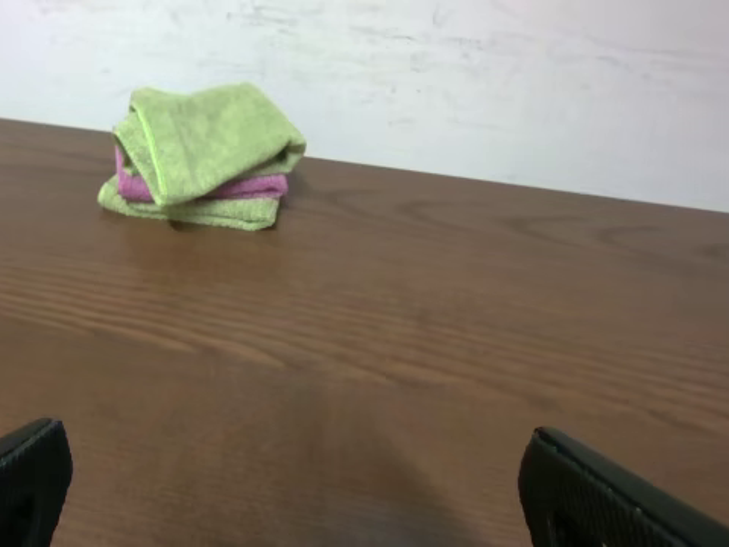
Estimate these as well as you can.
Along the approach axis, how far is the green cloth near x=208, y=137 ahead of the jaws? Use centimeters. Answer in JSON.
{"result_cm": 38.6}
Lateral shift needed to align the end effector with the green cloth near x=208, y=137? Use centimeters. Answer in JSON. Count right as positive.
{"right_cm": -7.6}
